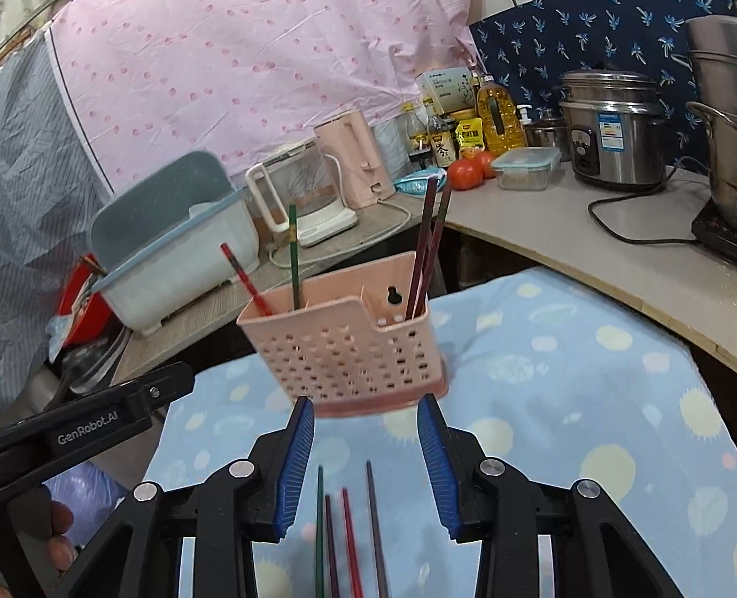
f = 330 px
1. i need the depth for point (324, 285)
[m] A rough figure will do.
0.35
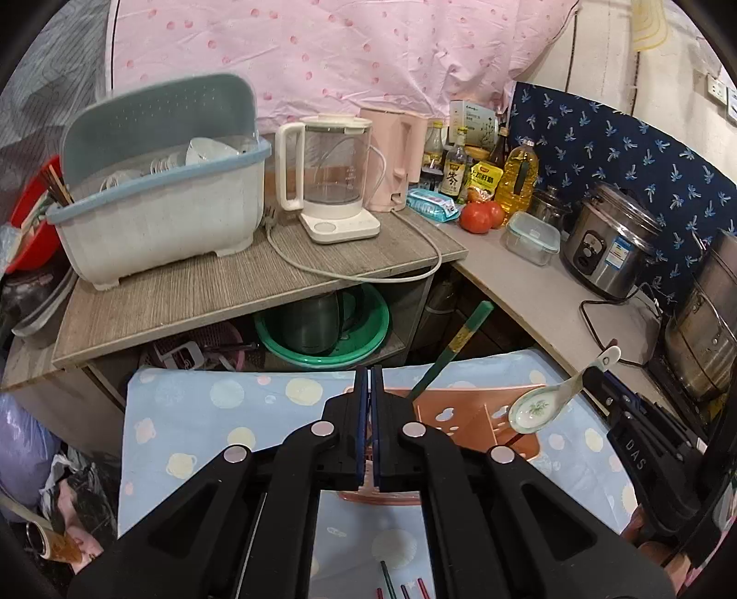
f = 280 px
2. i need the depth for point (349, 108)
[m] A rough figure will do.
0.62
